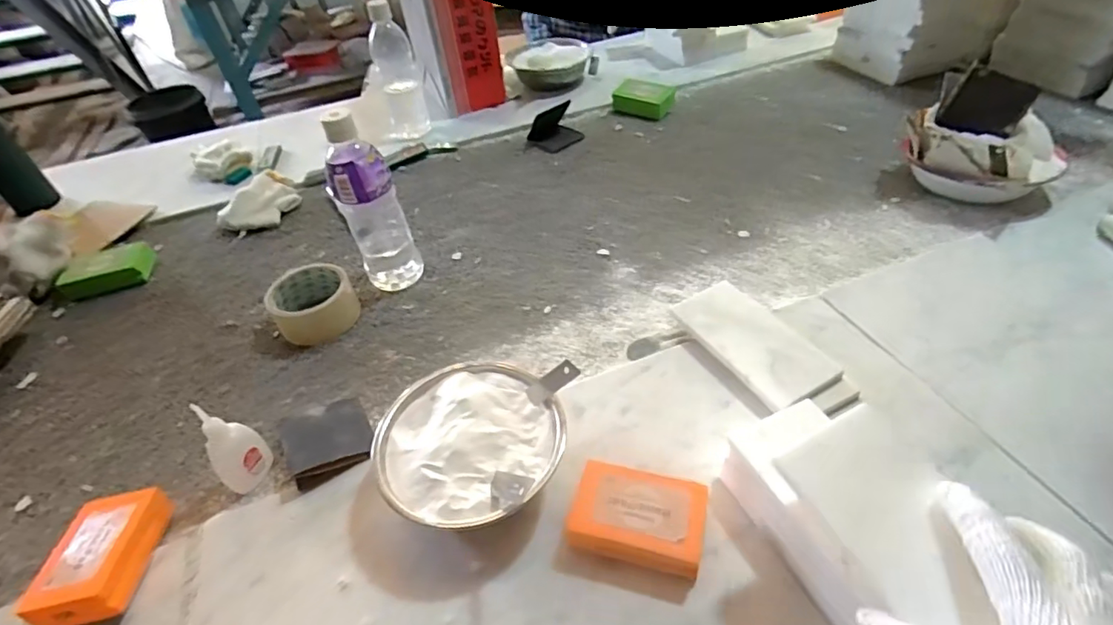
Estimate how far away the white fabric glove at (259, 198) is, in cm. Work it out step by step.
Edge pixels: (228, 231), (284, 176)
True size ≈ 11.5 cm
Size in the image = √((284 - 228)² + (231 - 176)²) = 78 px
Focal length ≈ 540 px
Depth = focal length · true size / size in the image = 540 · 11.5 / 78 = 79.6 cm
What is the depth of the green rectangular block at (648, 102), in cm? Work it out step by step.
Edge pixels: (612, 92), (673, 105)
True size ≈ 10.8 cm
Size in the image = √((673 - 612)² + (105 - 92)²) = 62 px
Depth = focal length · true size / size in the image = 540 · 10.8 / 62 = 94.1 cm
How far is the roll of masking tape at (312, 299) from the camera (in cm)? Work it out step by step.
Edge pixels: (272, 321), (351, 282)
True size ≈ 10.0 cm
Size in the image = √((351 - 272)² + (321 - 282)²) = 88 px
Depth = focal length · true size / size in the image = 540 · 10.0 / 88 = 61.4 cm
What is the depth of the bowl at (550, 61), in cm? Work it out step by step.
Edge pixels: (513, 71), (592, 52)
True size ≈ 15.4 cm
Size in the image = √((592 - 513)² + (71 - 52)²) = 81 px
Depth = focal length · true size / size in the image = 540 · 15.4 / 81 = 102.7 cm
